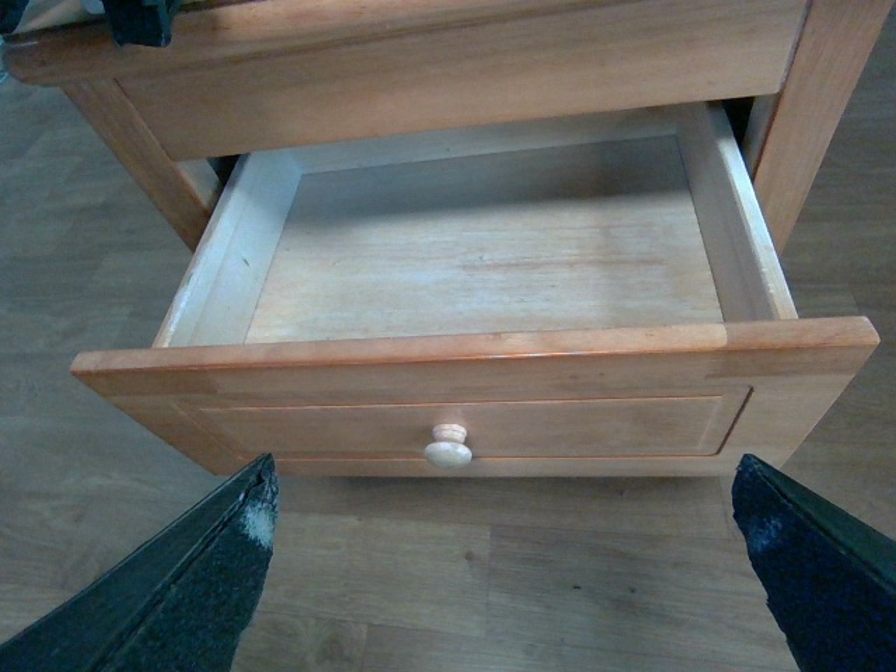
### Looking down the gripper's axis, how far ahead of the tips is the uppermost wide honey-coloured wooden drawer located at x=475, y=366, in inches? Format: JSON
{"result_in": 5.0}

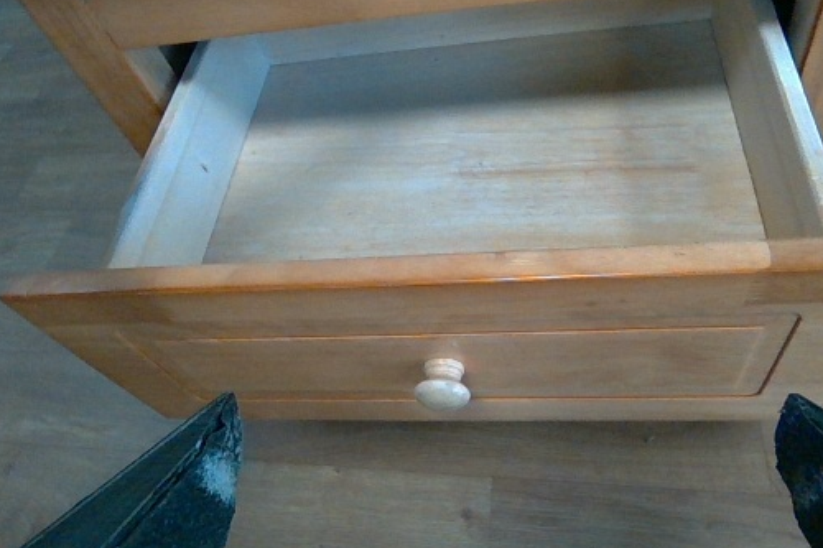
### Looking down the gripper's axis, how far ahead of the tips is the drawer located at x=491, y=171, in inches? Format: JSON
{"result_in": 12.1}

